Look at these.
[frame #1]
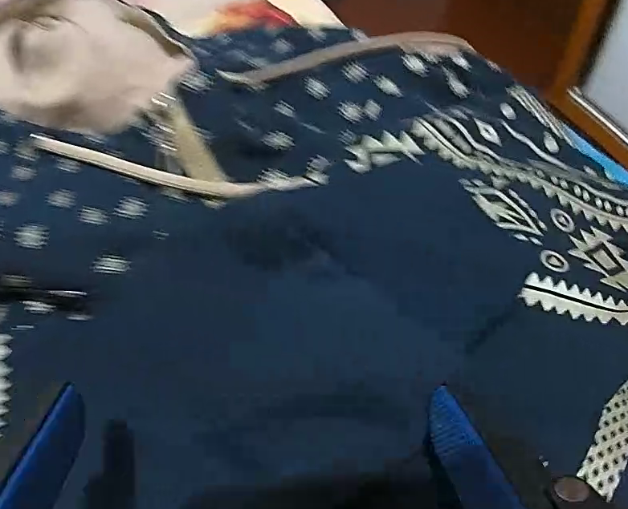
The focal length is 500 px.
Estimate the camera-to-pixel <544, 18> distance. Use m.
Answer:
1.668 m or so.
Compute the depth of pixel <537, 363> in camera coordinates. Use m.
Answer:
0.149 m.
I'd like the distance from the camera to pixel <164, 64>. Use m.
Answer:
Looks like 0.249 m.
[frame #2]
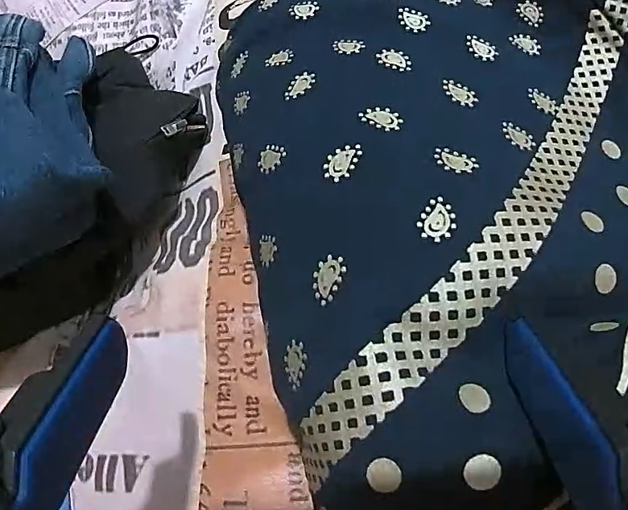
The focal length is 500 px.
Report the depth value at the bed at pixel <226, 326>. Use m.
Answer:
0.198 m, roughly.
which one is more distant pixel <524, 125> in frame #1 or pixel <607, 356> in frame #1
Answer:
Farther: pixel <524, 125> in frame #1
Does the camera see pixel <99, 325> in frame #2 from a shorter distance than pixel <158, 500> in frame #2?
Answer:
yes
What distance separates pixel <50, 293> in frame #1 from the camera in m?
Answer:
Depth: 0.191 m.
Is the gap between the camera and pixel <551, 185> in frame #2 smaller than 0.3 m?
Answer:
yes
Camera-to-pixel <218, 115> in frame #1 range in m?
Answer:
The camera is 0.224 m from pixel <218, 115> in frame #1.
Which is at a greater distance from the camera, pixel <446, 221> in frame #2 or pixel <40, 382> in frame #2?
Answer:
That would be pixel <446, 221> in frame #2.
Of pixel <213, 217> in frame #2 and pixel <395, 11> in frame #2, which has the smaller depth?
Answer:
Pixel <395, 11> in frame #2 is closer to the camera.
